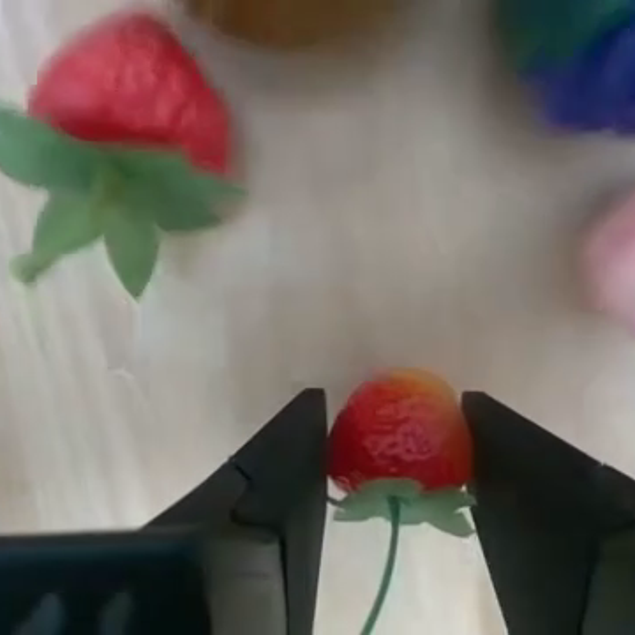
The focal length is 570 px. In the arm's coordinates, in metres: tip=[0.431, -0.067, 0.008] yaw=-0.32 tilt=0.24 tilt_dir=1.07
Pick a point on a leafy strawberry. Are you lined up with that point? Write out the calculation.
Leafy strawberry: pixel (127, 97)
Where the gripper would land: (405, 422)
Error right in the image ~ -0.042 m
Error up in the image ~ 0.054 m
Image right, in the arm's axes = (cos(yaw), sin(yaw)) = (cos(-0.32), sin(-0.32)) = (0.949, -0.315)
Image up, in the arm's axes = (-sin(yaw), cos(yaw)) = (0.315, 0.949)
Move = error right * image right + error up * image up = -0.042 * (0.949, -0.315) + 0.054 * (0.315, 0.949) = (-0.023, 0.064) m
New position = tip + move = (0.431, -0.067) + (-0.023, 0.064) = (0.408, -0.003) m
Length of the move = sqrt((-0.023)**2 + 0.064**2) = 0.068 m
Lined up (within 0.02 m)? 0.068 >= 0.02, so no
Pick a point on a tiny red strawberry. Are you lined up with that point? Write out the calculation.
Tiny red strawberry: pixel (397, 429)
Where the gripper would land: (405, 422)
Error right in the image ~ -0.003 m
Error up in the image ~ 0.003 m
Image right, in the arm's axes = (cos(yaw), sin(yaw)) = (cos(-0.32), sin(-0.32)) = (0.949, -0.315)
Image up, in the arm's axes = (-sin(yaw), cos(yaw)) = (0.315, 0.949)
Move = error right * image right + error up * image up = -0.003 * (0.949, -0.315) + 0.003 * (0.315, 0.949) = (-0.002, 0.004) m
New position = tip + move = (0.431, -0.067) + (-0.002, 0.004) = (0.429, -0.063) m
Length of the move = sqrt((-0.002)**2 + 0.004**2) = 0.004 m
Lined up (within 0.02 m)? 0.004 < 0.02, so yes
